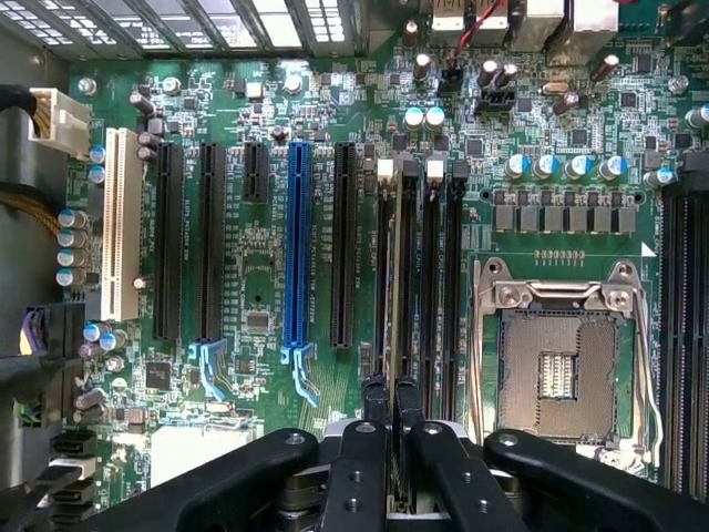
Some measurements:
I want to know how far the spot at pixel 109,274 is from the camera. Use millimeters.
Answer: 191 millimeters
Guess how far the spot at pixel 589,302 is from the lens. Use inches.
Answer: 7.4 inches
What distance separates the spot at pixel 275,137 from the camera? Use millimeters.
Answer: 201 millimeters
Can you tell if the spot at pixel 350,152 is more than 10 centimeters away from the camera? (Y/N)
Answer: Y
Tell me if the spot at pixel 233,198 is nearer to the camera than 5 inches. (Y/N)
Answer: N
